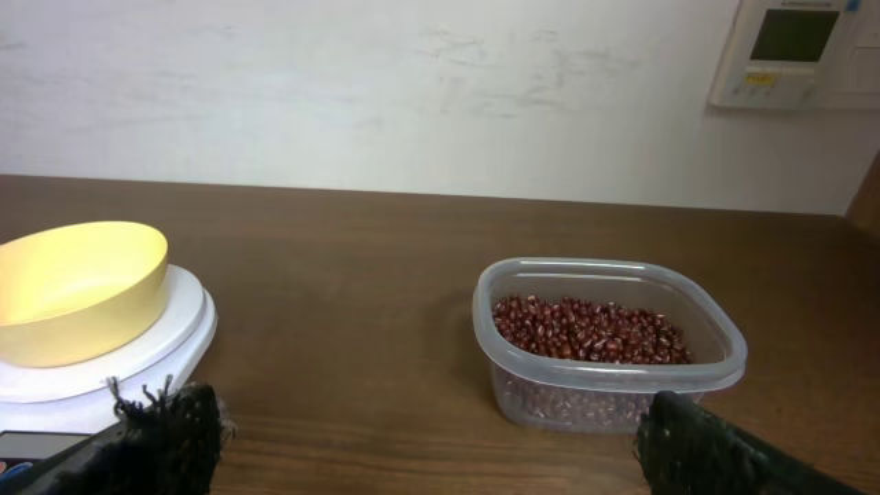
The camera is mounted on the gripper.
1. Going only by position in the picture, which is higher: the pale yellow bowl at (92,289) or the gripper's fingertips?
The pale yellow bowl at (92,289).
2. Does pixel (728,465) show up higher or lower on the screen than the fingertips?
Lower.
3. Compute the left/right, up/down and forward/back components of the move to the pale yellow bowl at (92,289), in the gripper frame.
Left: 26.2 cm, then down: 9.7 cm, then forward: 21.8 cm.
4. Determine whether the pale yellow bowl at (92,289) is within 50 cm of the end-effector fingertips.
Yes.
